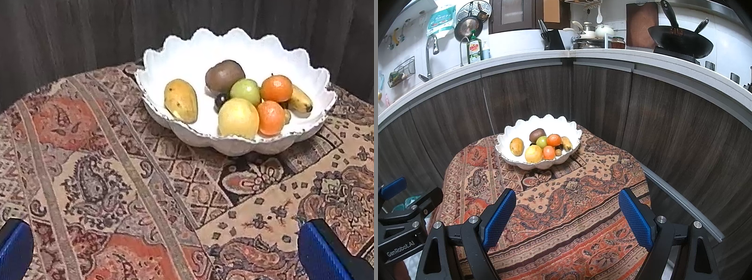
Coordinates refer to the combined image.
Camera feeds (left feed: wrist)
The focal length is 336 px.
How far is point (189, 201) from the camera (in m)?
0.37
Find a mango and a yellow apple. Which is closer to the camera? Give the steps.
Mango: at (179, 99), depth ~ 45.8 cm
Yellow apple: at (238, 118), depth ~ 40.7 cm
Compare the depths: 40.7 < 45.8
Answer: yellow apple
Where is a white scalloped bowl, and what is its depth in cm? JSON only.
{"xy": [317, 83], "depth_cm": 46.6}
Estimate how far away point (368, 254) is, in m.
0.30
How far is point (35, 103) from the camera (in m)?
0.52
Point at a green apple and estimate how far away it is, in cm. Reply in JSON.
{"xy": [244, 91], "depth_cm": 45.9}
